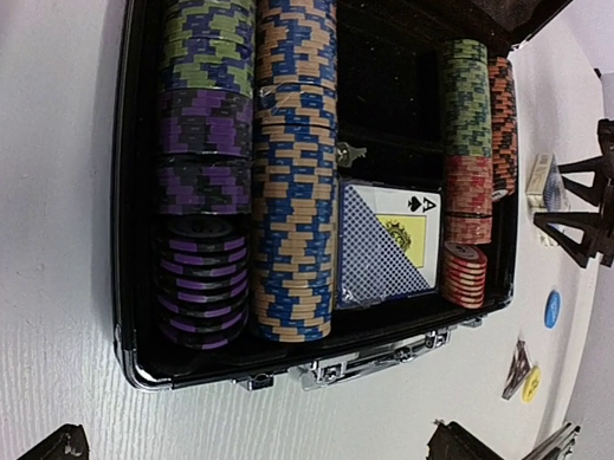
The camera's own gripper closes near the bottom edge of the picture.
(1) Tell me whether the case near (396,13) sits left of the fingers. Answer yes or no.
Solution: no
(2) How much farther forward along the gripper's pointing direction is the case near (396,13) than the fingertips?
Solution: around 17.9 centimetres
